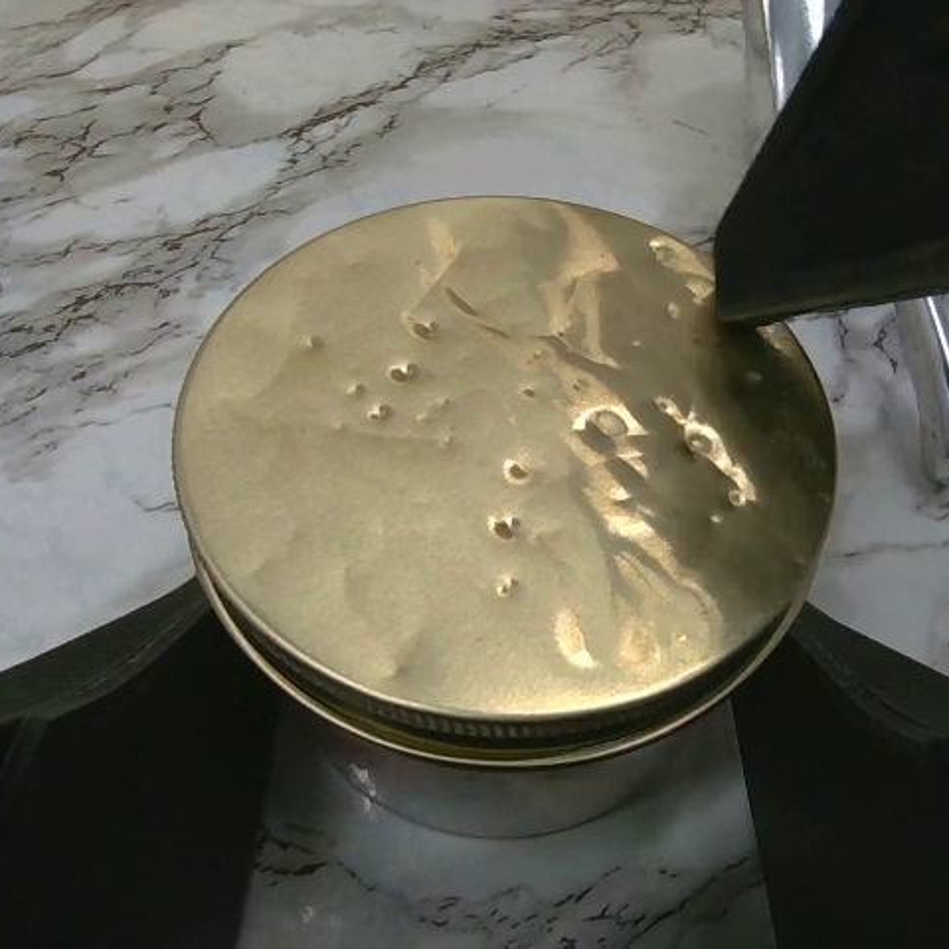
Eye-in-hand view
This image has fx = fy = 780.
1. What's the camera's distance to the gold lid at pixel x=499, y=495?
Looks like 9.0 centimetres.
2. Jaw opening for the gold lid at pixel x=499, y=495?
I'd estimate 7.8 centimetres.
